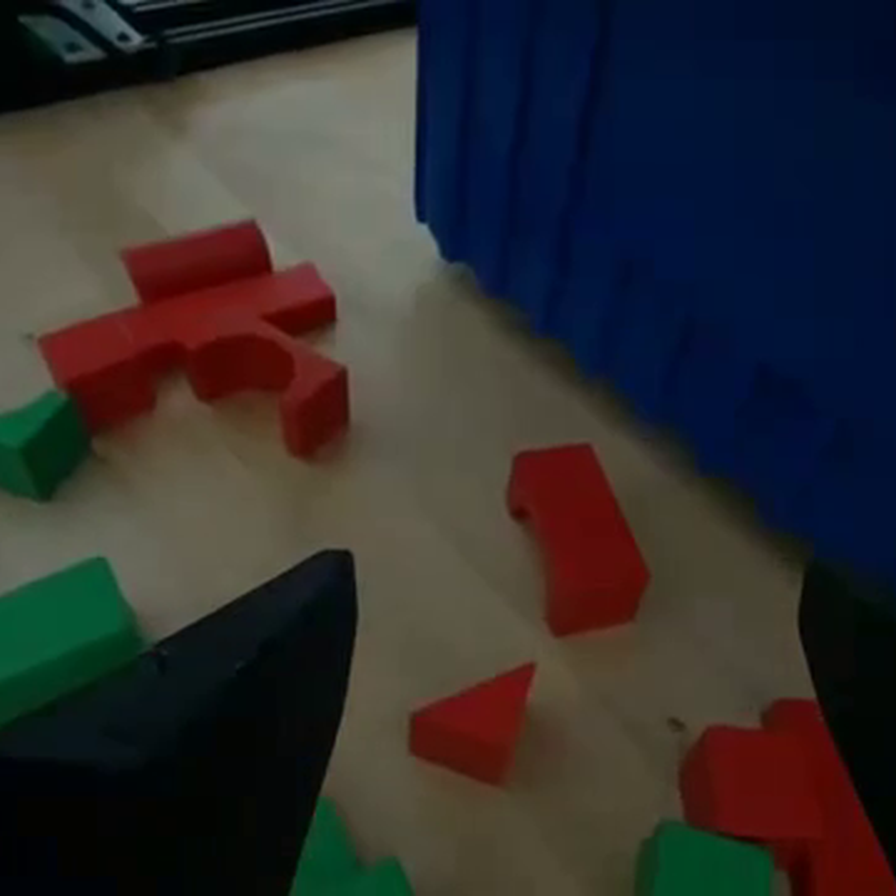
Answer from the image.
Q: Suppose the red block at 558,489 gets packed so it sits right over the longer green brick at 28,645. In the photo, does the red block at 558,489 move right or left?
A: left
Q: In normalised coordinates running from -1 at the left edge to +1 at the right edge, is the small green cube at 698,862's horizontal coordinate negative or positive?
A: positive
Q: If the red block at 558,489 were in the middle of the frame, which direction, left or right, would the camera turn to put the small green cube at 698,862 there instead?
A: right
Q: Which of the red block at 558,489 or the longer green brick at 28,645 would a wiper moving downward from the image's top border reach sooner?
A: the red block
